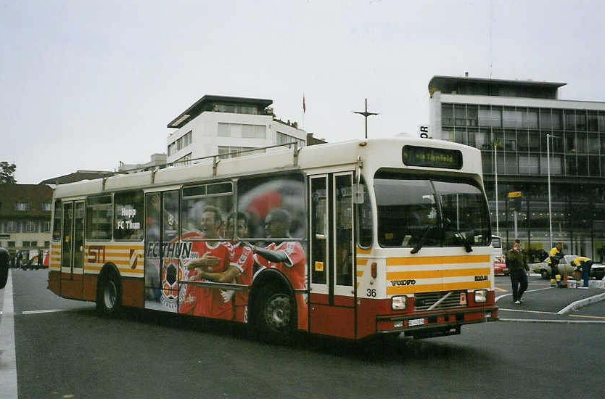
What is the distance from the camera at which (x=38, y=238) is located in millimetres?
36205

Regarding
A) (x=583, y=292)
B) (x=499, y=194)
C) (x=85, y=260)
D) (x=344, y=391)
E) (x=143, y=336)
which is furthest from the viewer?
(x=499, y=194)

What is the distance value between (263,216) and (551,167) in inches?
2342

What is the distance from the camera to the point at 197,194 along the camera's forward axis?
1222 cm

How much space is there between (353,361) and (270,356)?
1.21 m

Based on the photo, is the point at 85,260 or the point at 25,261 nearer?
the point at 85,260

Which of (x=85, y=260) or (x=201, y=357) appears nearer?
(x=201, y=357)

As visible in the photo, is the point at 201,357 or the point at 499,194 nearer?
the point at 201,357

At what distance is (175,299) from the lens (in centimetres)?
1256

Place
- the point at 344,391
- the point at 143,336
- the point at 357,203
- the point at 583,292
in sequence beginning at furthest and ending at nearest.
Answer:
the point at 583,292, the point at 143,336, the point at 357,203, the point at 344,391

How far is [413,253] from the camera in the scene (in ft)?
29.5

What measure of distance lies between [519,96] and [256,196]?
62900 mm

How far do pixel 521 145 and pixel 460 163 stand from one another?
194 feet

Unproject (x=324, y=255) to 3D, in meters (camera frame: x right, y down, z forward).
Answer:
(0.31, 0.80, 9.53)

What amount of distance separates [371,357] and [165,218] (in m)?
5.42

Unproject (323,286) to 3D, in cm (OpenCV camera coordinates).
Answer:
(29, 123, 951)

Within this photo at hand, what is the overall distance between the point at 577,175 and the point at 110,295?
55175mm

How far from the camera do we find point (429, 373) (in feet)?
26.7

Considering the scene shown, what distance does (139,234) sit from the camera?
13647 millimetres

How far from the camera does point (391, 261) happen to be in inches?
347

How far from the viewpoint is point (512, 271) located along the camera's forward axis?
17.7m

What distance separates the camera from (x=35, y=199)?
19.2 metres

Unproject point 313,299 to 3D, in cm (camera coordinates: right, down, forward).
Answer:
(16, 143, 963)
